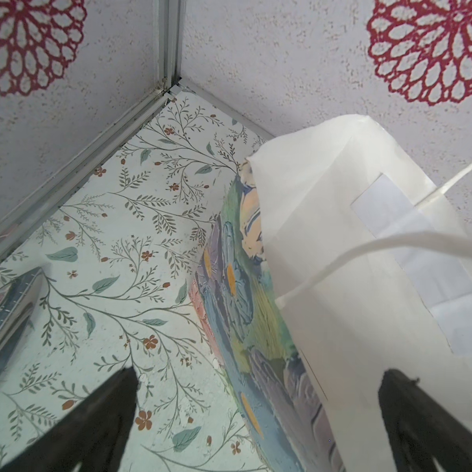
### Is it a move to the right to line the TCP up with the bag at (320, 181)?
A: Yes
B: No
A: Yes

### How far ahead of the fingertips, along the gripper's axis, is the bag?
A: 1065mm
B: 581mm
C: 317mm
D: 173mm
D: 173mm

